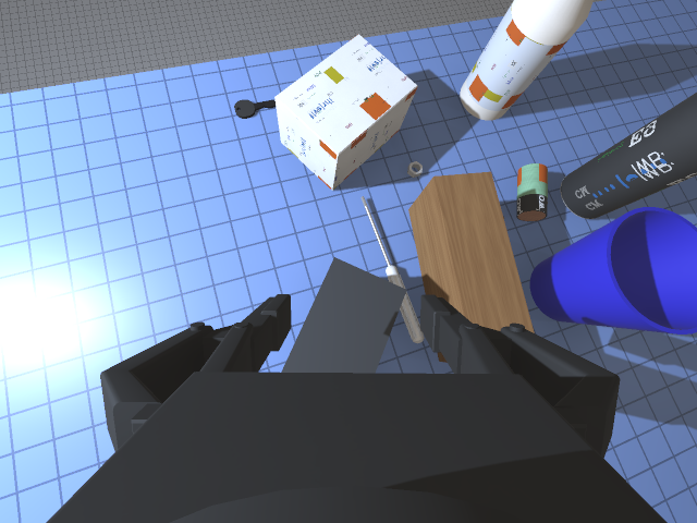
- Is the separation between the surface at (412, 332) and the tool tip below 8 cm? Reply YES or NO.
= NO
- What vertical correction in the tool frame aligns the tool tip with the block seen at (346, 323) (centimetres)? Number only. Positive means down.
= +2.3
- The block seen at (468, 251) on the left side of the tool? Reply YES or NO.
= NO
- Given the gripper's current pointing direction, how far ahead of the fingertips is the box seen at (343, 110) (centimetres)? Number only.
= 12.3
